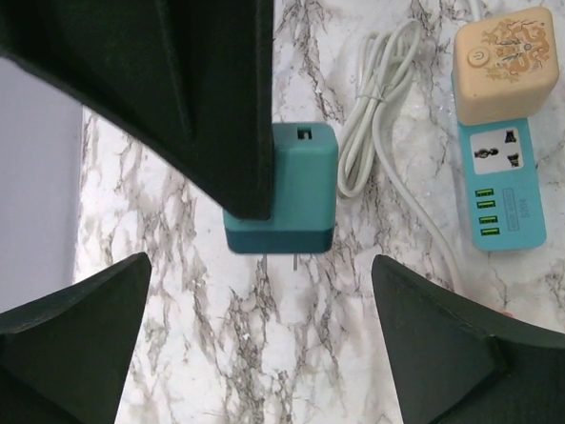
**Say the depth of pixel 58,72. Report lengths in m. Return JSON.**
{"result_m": 0.09}

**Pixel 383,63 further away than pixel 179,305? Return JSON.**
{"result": false}

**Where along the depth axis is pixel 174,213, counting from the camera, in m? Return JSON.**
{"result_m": 0.48}

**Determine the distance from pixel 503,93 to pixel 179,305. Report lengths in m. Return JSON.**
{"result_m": 0.40}

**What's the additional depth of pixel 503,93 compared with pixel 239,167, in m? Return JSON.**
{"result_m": 0.13}

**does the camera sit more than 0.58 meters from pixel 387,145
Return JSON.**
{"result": false}

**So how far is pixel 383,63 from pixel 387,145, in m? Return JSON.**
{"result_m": 0.08}

